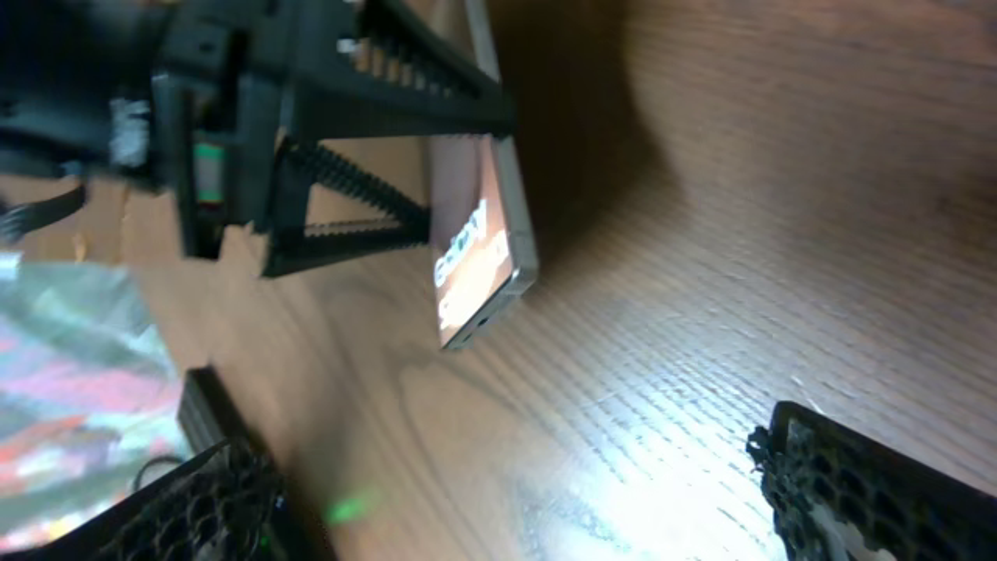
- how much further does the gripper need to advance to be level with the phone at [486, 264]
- 87 millimeters
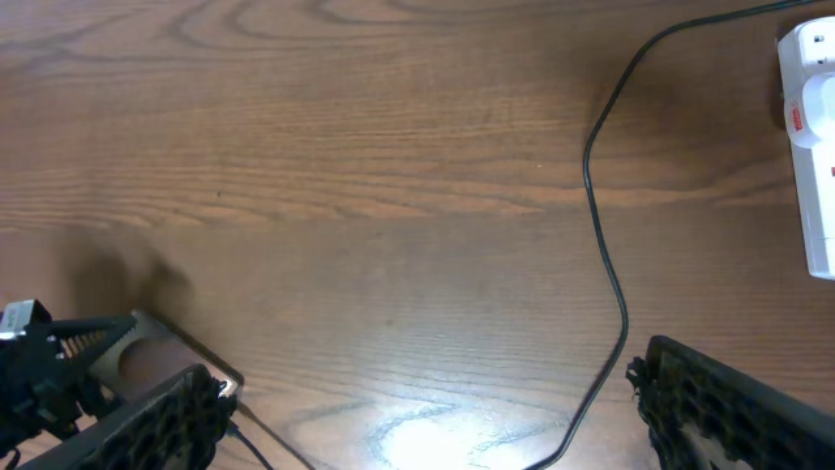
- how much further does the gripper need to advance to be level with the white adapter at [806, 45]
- 294 millimeters
